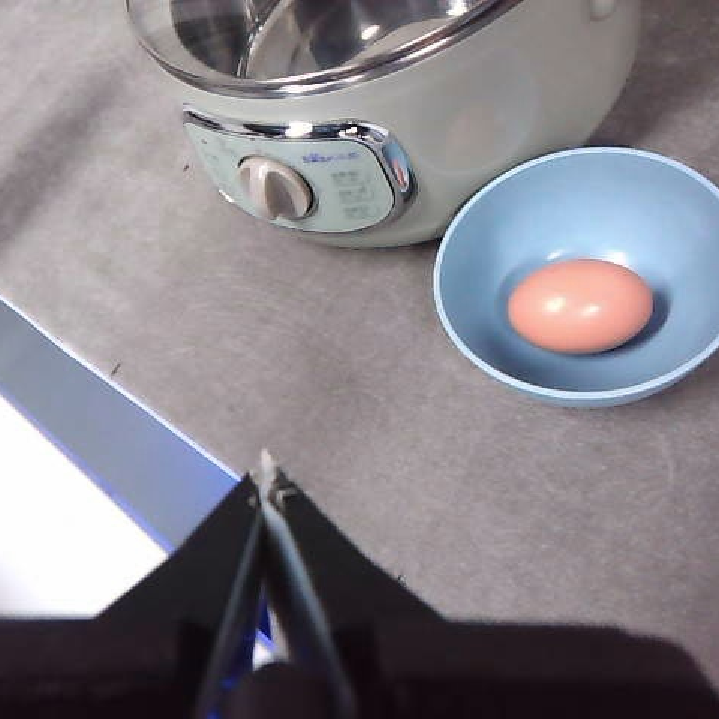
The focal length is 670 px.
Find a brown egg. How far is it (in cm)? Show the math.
Position in the image: (580, 304)
Edges: (580, 259), (580, 352)
Size in pixels = 352 - 259 = 93 px
Real size ~ 4.1 cm
Distance from the camera = focal length * real size / size in pixels = 670 * 4.1 / 93 = 29.5 cm
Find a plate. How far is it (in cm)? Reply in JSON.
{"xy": [481, 307], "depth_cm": 32.7}
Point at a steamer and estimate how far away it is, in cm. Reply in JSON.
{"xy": [525, 107], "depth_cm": 29.3}
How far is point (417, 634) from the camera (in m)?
0.057
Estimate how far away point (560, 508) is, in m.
0.298
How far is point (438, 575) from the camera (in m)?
0.305
